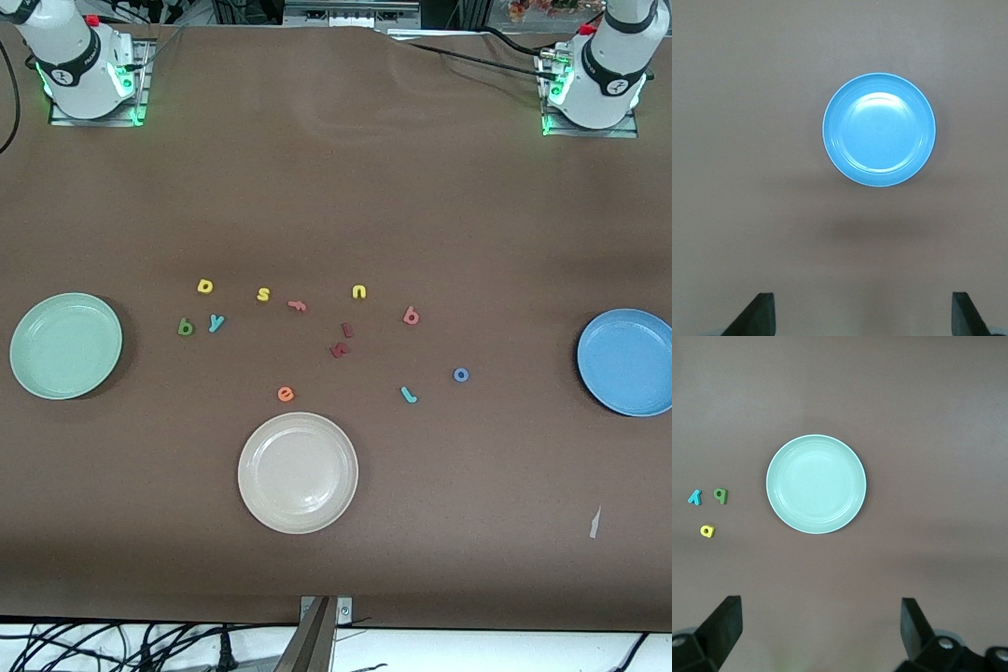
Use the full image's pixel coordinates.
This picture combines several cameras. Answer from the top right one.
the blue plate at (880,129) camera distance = 54.4 centimeters
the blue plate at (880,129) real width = 19.8 centimeters
